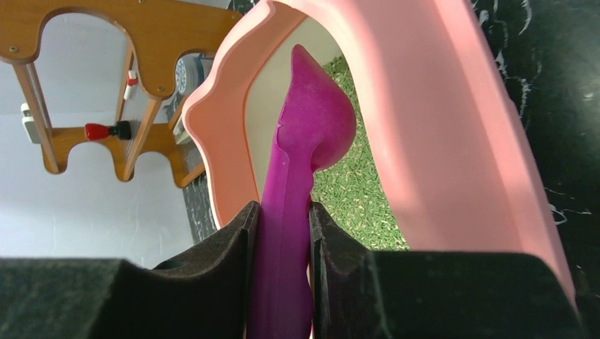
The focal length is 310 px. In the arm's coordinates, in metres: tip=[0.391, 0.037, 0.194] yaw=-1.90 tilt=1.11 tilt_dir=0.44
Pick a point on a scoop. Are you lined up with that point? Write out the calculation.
Scoop: pixel (315, 131)
Spot straight below the gripper: (461, 171)
Gap right in the picture ~ -0.010 m
Gap up in the picture ~ 0.037 m
Picture right, in the arm's axes = (cos(yaw), sin(yaw)) = (cos(-1.90), sin(-1.90)) = (-0.323, -0.946)
Picture up, in the arm's axes = (-sin(yaw), cos(yaw)) = (0.946, -0.323)
Move = gap right * picture right + gap up * picture up = -0.010 * (-0.323, -0.946) + 0.037 * (0.946, -0.323) = (0.038, -0.002) m
Goal = tip + move = (0.391, 0.037) + (0.038, -0.002) = (0.429, 0.035) m
Length of the move = sqrt(0.038**2 + (-0.002)**2) = 0.038 m
Lined up (within 0.02 m)? 0.038 >= 0.02, so no
